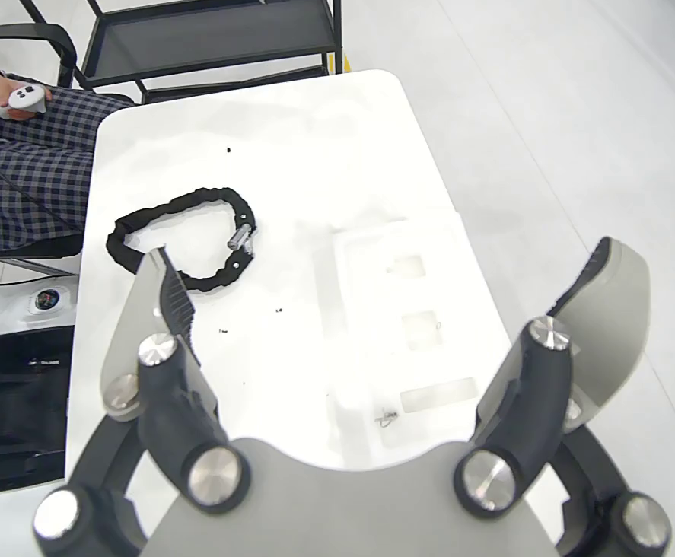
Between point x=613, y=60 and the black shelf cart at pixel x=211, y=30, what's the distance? 76.4 in.
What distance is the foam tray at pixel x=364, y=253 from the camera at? 21.0 in.
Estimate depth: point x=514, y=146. 54.8 in.
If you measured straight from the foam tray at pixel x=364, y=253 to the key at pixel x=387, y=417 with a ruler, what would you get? 8.6 in.
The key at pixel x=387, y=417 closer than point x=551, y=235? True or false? True.
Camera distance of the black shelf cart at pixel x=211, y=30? 42.7 in.
